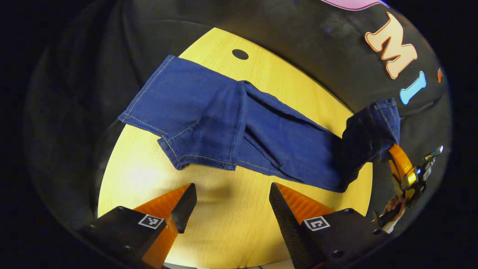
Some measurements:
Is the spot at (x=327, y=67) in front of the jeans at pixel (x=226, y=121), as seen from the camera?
no

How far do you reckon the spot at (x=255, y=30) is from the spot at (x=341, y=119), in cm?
About 54.7 cm.

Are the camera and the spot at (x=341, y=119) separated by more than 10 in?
yes

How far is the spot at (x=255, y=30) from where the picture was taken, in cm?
I'd estimate 37.3 cm.

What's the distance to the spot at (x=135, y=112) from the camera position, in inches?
7.8 in from the camera.

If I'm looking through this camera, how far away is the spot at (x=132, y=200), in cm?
The spot at (x=132, y=200) sits about 15.7 cm away.

